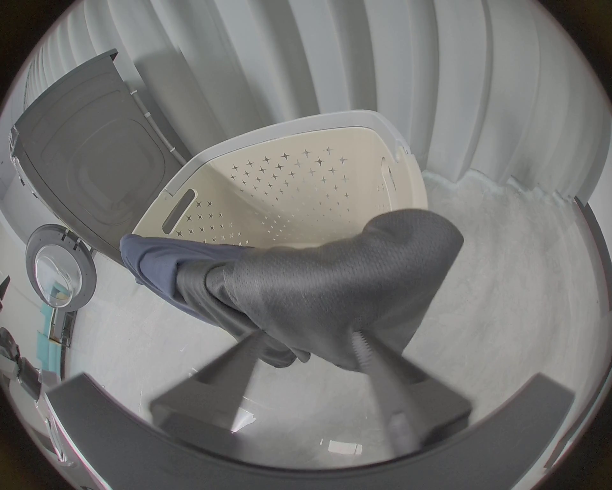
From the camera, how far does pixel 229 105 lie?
41.3cm

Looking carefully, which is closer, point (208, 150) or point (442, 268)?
point (442, 268)

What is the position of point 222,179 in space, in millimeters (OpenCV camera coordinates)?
(-193, -150, 341)

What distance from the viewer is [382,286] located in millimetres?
68

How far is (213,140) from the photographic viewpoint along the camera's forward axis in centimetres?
56.0

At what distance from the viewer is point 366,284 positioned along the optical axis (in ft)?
0.225

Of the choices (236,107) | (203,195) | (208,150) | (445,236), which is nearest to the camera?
(445,236)

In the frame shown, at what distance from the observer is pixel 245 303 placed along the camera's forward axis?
84 mm

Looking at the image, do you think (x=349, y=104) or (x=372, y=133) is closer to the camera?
(x=372, y=133)

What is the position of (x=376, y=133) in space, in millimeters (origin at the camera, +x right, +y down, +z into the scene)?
(91, -145, 181)

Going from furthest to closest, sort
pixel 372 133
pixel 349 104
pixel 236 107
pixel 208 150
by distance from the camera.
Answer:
pixel 236 107
pixel 349 104
pixel 208 150
pixel 372 133

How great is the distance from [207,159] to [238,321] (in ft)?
1.096

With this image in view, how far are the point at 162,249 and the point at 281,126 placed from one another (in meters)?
0.255

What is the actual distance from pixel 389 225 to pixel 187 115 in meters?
0.779

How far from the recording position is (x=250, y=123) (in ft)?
1.611

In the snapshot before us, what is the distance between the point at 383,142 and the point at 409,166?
0.091 meters

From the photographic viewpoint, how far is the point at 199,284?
132 millimetres

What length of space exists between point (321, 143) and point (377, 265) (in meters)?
0.250

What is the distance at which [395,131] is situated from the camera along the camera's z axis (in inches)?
5.35

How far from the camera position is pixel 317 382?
1.014 feet

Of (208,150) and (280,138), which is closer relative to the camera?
(280,138)

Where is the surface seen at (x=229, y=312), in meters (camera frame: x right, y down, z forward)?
(-0.075, 0.066, 0.145)
